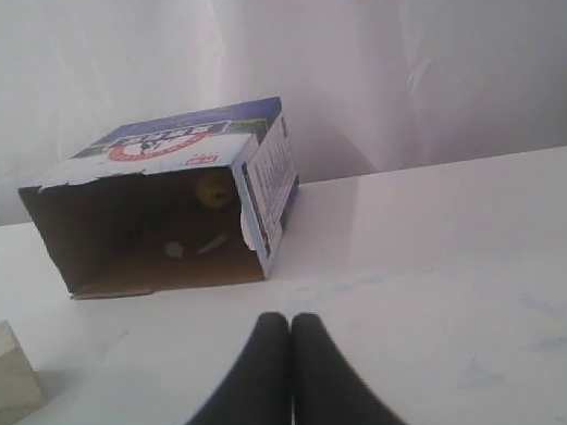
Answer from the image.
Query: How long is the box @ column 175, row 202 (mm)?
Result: 326
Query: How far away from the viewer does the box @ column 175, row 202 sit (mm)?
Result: 786
